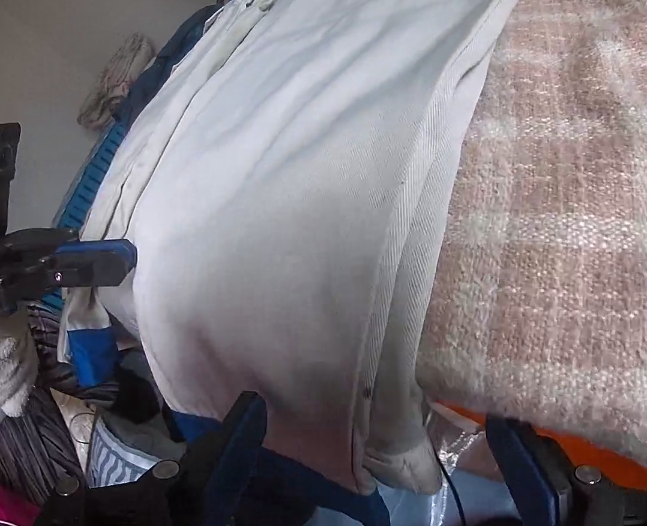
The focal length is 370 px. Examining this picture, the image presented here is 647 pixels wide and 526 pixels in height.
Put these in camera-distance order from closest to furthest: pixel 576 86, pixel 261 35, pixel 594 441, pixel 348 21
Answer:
pixel 594 441
pixel 576 86
pixel 348 21
pixel 261 35

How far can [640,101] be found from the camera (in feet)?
0.256

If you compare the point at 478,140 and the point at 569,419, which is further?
the point at 478,140

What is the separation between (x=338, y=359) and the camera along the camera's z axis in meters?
0.103

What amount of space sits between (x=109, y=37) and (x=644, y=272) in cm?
278.2

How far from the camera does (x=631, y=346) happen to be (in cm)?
5.9

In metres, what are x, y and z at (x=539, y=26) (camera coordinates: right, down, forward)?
(0.087, -0.106, 0.115)

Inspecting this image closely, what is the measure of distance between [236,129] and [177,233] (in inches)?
2.52

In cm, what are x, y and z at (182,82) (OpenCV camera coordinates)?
(-15.9, -19.8, 34.9)

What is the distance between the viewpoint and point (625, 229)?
0.071 metres

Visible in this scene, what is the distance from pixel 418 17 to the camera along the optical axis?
0.144 meters

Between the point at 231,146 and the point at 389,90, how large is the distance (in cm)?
9.2

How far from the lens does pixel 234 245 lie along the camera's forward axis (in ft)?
0.462

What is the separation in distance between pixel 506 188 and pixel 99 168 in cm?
223.2

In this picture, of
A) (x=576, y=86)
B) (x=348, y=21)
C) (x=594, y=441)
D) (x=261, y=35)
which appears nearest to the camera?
(x=594, y=441)

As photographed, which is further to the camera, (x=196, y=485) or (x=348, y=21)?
(x=348, y=21)

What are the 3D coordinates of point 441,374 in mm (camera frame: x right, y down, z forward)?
(29, 28, 86)

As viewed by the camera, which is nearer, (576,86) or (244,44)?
(576,86)

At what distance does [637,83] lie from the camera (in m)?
0.080

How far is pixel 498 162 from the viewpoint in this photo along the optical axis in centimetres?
10.0

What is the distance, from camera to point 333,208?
0.377 feet

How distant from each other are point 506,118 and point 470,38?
0.119 ft

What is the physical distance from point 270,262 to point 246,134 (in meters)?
0.087
